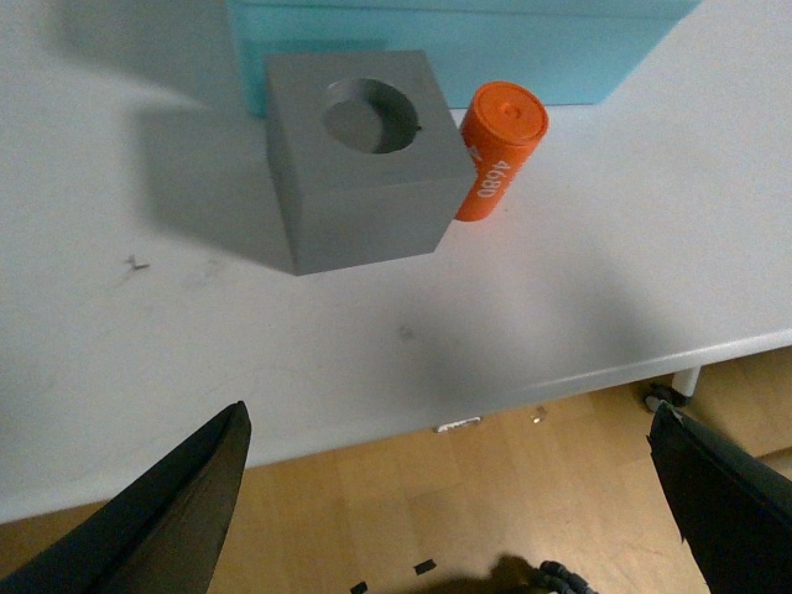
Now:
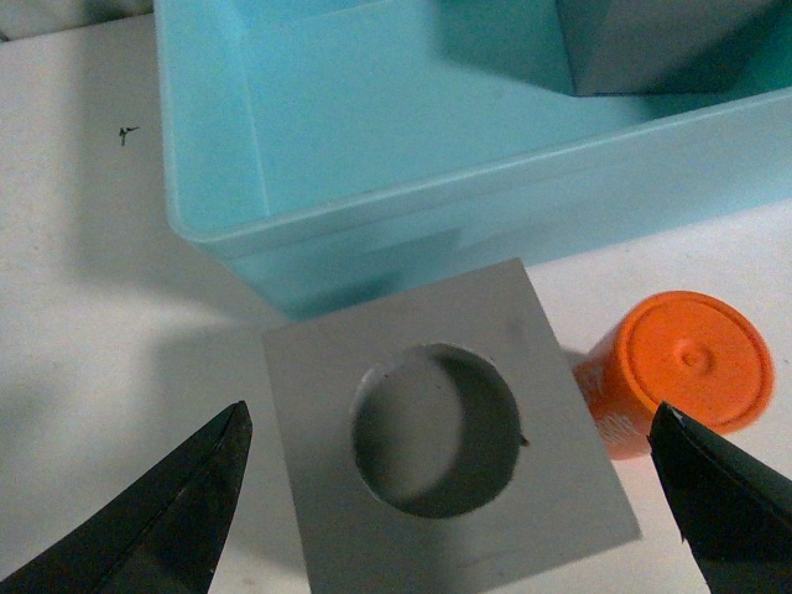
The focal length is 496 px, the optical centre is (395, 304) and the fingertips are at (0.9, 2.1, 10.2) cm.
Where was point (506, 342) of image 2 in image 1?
[412, 85]
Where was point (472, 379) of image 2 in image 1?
[390, 109]
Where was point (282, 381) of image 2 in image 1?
[279, 82]
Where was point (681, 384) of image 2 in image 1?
[503, 121]
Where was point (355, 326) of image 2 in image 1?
[325, 64]
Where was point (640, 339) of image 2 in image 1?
[485, 99]
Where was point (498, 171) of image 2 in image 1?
out of view
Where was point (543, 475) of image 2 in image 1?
[428, 143]
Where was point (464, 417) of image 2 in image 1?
[384, 129]
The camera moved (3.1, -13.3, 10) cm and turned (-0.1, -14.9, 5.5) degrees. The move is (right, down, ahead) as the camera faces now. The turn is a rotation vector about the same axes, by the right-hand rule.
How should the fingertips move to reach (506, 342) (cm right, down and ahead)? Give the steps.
Same point in image 1: (412, 85)
Lens distortion: small
With the camera's turn undone = (412, 85) rotated by (0.1, 14.9, -5.5) degrees = (523, 69)
Shift in y = 69 - 342 = -273 px
Pixels from centre = 69 - 304 = -235 px
Depth = (focal length · move down - pixels from centre · move ahead) / shift = (496 · (-13.3) - (-235) · 10) / (-273) = (-6596.8 - (-2350)) / (-273) = -4246.8 / (-273) = 15.6 cm
Right of the camera = (x - centre x) · depth / focal length = (506 - 395) · 15.6 / 496 = 3.5 cm
Down from the camera = (y - centre y) · depth / focal length = (342 - 304) · 15.6 / 496 = 1.2 cm
Offset = (right, down, depth) - fingertips = (3.5, 1.2, 15.6) - (0.9, 2.1, 10.2) = (2.6, -0.9, 5.4) cm
Is that point where the fingertips would close? no
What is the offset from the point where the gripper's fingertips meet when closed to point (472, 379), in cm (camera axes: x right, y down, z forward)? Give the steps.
Same point in image 1: (390, 109)
Lens distortion: small
With the camera's turn undone = (390, 109) rotated by (0.1, 14.9, -5.5) degrees = (502, 98)
Shift in y = 98 - 379 = -281 px
Pixels from centre = 98 - 304 = -206 px
Depth = (focal length · move down - pixels from centre · move ahead) / shift = (496 · (-13.3) - (-206) · 10) / (-281) = (-6596.8 - (-2060)) / (-281) = -4536.8 / (-281) = 16.1 cm
Right of the camera = (x - centre x) · depth / focal length = (472 - 395) · 16.1 / 496 = 2.5 cm
Down from the camera = (y - centre y) · depth / focal length = (379 - 304) · 16.1 / 496 = 2.4 cm
Offset = (right, down, depth) - fingertips = (2.5, 2.4, 16.1) - (0.9, 2.1, 10.2) = (1.6, 0.3, 5.9) cm
Is that point where the fingertips would close? no
